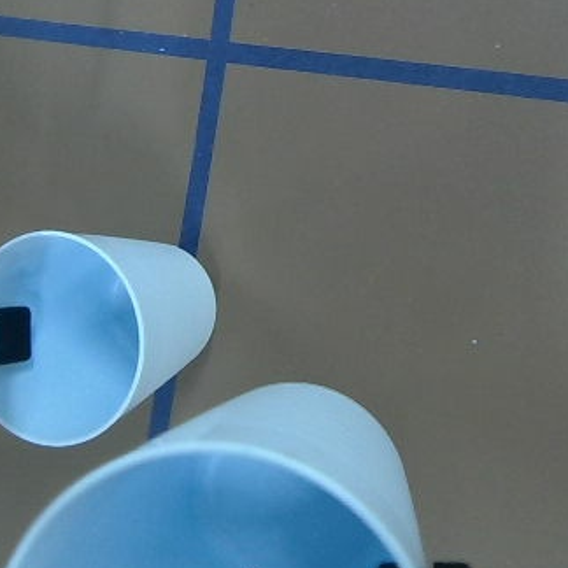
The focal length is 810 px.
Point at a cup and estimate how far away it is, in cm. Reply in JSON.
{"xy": [81, 372], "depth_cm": 33.5}
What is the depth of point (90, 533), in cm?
17.1
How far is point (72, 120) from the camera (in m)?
0.40
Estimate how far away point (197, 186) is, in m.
0.39
